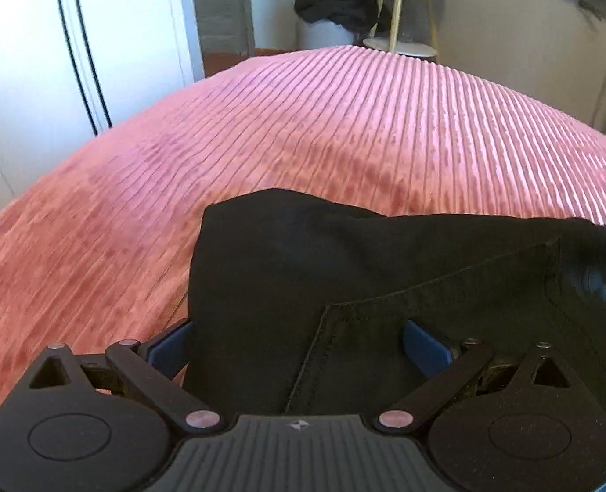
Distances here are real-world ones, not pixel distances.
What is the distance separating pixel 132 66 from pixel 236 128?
3.579ft

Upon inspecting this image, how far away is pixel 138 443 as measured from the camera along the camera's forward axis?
4.8 cm

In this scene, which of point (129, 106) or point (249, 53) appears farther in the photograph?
point (249, 53)

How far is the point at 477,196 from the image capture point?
9.68 inches

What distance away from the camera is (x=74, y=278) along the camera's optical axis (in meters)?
0.185

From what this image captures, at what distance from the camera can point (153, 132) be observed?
31.5 centimetres

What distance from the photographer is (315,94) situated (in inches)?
14.18

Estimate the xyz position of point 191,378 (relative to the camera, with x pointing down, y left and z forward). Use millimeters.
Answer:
(59, 49, 131)

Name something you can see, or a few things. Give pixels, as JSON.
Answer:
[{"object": "pink bed", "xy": [296, 125]}]

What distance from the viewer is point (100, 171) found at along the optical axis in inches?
10.54

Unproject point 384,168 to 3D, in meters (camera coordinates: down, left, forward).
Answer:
(-0.065, -0.068, 0.264)

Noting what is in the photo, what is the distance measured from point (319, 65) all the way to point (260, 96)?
5.52 inches

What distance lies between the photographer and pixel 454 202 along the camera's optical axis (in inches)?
9.45

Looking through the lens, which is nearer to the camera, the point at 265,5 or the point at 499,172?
the point at 499,172

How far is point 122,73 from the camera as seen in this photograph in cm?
99.2

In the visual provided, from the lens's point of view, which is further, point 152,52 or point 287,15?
point 287,15

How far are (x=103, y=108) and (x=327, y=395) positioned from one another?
130.4cm

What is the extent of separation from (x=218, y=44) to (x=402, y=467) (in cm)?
335.3
